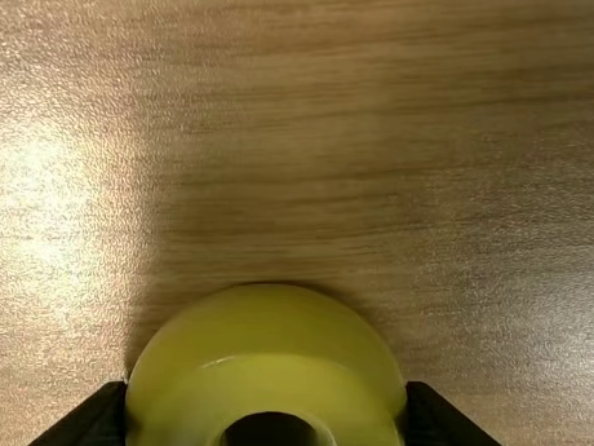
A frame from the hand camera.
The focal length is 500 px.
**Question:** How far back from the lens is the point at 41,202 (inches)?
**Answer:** The depth is 3.2 inches.

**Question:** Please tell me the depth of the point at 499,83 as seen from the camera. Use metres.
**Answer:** It's about 0.080 metres away.

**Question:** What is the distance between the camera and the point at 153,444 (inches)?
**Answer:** It's about 3.1 inches away.

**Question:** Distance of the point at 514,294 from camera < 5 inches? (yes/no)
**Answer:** Yes.

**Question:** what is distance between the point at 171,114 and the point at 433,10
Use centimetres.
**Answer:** About 4.2 centimetres, straight-line.

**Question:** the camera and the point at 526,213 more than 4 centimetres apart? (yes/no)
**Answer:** Yes.

